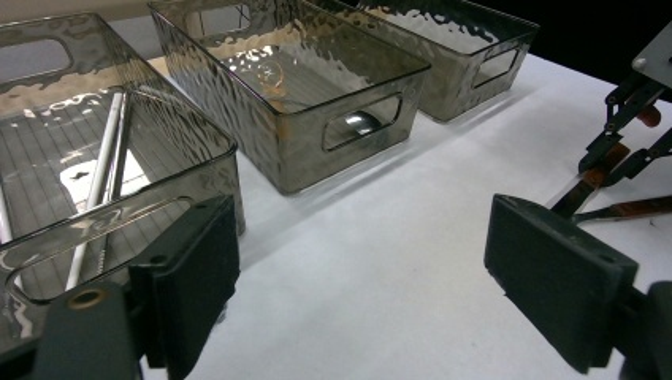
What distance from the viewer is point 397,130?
318 millimetres

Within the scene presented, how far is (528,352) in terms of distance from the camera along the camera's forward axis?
0.656ft

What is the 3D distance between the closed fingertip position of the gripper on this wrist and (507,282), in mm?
47

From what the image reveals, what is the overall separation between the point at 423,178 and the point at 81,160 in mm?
291

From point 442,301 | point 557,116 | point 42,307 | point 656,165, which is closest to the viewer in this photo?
point 42,307

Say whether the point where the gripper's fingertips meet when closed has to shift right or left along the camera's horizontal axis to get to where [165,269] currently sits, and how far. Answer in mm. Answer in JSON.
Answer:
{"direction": "left", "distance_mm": 42}

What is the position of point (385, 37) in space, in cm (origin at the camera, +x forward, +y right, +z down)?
(37.1, 5.4, -16.6)

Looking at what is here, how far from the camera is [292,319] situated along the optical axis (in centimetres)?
20.4

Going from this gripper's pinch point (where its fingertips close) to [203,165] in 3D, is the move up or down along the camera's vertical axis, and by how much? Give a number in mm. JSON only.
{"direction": "up", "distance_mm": 21}

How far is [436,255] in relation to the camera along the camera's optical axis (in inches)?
9.64

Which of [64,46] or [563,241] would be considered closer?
[563,241]

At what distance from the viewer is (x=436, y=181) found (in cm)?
30.2

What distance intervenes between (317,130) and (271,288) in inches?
4.45

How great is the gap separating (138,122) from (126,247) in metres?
0.149

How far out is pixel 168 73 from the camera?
41.0 cm

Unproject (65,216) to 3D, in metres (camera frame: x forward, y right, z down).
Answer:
(0.244, -0.193, 0.018)

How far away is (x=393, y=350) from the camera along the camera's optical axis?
7.70 inches

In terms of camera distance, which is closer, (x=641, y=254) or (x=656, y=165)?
(x=641, y=254)

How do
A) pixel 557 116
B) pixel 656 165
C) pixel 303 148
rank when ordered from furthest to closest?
pixel 557 116
pixel 656 165
pixel 303 148

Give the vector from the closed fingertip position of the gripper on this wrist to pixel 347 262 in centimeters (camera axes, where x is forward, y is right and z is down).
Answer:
(12.3, -0.1, 4.2)

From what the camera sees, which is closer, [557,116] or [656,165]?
[656,165]

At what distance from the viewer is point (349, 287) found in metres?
0.223

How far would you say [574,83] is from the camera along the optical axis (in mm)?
470

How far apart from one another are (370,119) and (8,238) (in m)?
0.300

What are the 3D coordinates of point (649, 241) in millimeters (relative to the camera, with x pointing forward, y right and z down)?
(270, 248, 40)

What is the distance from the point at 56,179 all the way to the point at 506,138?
1.349 ft

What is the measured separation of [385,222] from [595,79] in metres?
0.436
